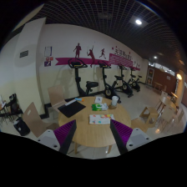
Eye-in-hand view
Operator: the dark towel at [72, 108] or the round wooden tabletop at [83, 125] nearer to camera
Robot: The round wooden tabletop.
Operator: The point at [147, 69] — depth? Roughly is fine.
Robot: 5503 mm.
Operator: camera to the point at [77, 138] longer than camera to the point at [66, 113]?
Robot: No.
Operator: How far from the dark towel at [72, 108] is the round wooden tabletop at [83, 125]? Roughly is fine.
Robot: 331 mm.
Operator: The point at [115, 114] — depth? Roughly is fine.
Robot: 878 mm.
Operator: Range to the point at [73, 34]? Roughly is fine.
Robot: 1648 mm.
